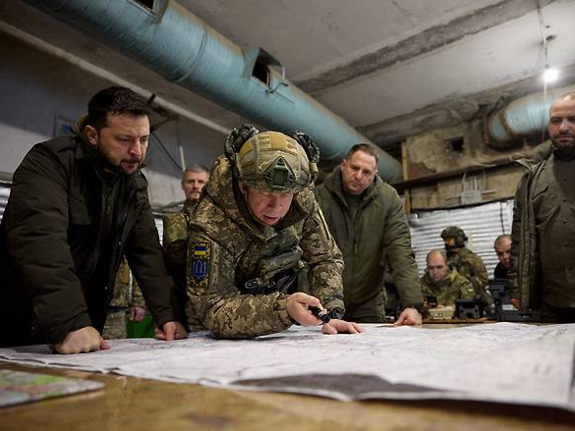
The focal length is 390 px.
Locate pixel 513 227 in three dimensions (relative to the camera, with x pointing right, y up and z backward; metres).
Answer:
(1.48, -0.08, -2.54)

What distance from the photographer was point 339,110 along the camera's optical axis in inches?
199

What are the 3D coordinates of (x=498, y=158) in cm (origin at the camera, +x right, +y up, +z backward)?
(281, 76, -520)

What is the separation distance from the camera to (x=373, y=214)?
2614 millimetres

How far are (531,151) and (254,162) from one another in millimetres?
2148

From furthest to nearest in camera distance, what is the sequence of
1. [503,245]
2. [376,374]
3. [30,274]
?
1. [503,245]
2. [30,274]
3. [376,374]

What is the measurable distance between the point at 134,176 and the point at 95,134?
0.68 feet

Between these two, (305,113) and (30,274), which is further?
(305,113)

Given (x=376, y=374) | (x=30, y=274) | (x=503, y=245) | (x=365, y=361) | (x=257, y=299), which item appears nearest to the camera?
(x=376, y=374)

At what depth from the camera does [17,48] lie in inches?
137

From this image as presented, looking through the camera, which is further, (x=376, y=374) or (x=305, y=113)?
(x=305, y=113)

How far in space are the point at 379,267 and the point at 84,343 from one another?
1963 millimetres

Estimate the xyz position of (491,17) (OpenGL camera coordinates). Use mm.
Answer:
(1747, 1696, -3335)

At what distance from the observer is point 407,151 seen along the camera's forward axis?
19.5 ft

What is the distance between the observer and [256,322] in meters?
1.28

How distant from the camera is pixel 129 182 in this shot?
1.56 meters

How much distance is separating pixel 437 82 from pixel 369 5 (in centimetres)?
163

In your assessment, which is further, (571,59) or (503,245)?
(503,245)

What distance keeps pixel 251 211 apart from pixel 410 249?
136 centimetres

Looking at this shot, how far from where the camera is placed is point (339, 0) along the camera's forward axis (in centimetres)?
312

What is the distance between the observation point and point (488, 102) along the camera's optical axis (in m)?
4.88

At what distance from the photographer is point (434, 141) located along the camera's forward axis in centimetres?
572

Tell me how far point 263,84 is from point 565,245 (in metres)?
2.49
